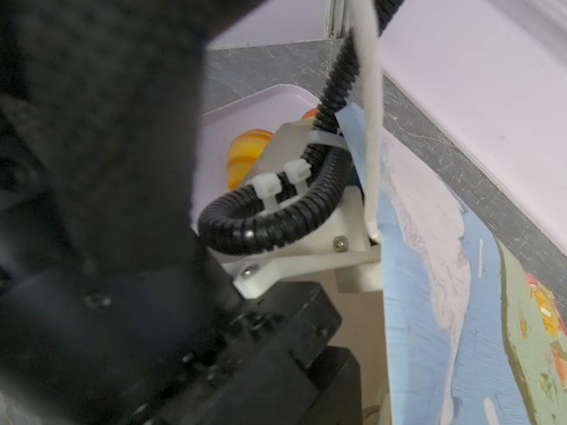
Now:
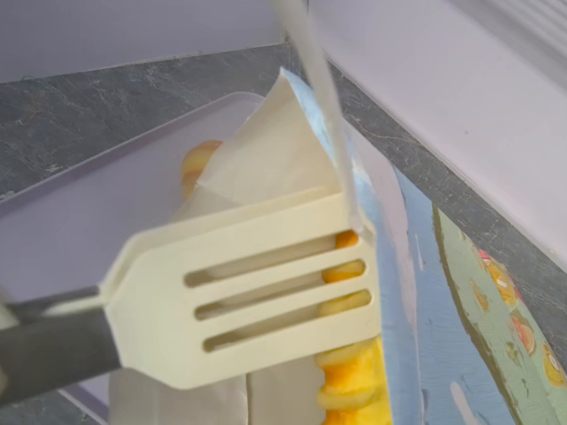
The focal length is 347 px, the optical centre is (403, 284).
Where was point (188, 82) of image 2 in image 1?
[236, 72]
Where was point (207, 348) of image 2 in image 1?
moved
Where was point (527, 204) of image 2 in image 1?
[559, 212]
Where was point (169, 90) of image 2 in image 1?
[218, 79]
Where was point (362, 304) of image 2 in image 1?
moved
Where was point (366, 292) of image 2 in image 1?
moved
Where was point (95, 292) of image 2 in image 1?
moved
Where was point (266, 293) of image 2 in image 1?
moved
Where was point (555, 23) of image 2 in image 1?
out of view
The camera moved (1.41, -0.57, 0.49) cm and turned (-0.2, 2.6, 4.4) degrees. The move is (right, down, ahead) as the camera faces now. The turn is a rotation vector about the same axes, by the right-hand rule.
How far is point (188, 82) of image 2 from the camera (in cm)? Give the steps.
In image 1: (236, 72)
Lens distortion: small, but non-square pixels can throw off triangulation
Estimated depth ≈ 48.7 cm
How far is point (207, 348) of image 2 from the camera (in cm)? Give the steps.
In image 1: it moved, so can't triangulate
Estimated depth ≈ 11.0 cm
